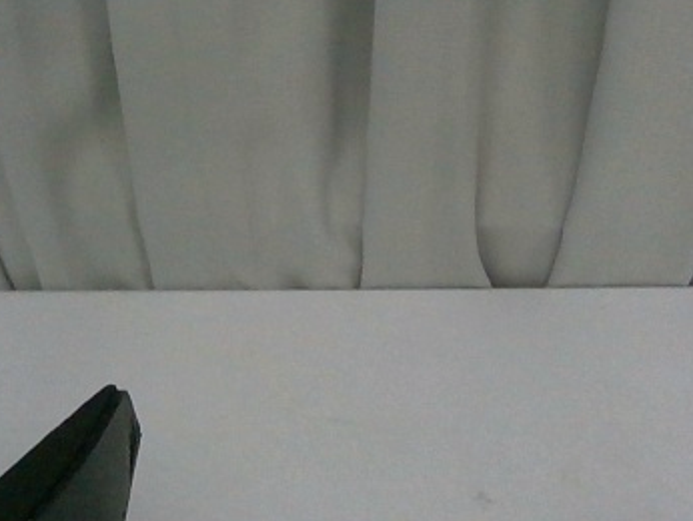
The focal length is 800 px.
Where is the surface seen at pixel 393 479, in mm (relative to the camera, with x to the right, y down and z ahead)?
(25, 113, 419)

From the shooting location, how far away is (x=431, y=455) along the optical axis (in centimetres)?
43.3

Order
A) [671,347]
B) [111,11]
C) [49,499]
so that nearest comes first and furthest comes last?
[49,499] < [111,11] < [671,347]

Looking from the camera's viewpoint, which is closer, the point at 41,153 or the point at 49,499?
the point at 49,499

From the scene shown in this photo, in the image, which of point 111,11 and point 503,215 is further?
point 503,215

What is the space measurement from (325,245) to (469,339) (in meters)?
0.110

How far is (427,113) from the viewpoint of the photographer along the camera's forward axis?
436 millimetres

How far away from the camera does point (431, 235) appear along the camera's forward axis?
1.662 feet

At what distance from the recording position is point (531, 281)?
548 mm

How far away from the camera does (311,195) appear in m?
0.490

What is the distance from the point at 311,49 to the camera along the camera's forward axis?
428 mm

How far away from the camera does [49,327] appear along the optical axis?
525mm

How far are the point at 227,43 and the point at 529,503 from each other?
283mm

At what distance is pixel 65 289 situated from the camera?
1.822 ft

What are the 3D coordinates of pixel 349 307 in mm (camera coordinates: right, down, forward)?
(2, 31, 537)

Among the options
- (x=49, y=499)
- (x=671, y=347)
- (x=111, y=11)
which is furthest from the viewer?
(x=671, y=347)

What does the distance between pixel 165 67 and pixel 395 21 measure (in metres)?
0.127

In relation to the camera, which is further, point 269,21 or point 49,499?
point 269,21

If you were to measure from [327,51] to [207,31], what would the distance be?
0.066 metres

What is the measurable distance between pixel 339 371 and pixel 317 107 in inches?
6.27

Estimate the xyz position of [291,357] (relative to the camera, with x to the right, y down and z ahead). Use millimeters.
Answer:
(-34, 60, 499)

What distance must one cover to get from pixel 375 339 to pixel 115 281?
186 millimetres

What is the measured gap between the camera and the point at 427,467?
42.6 cm
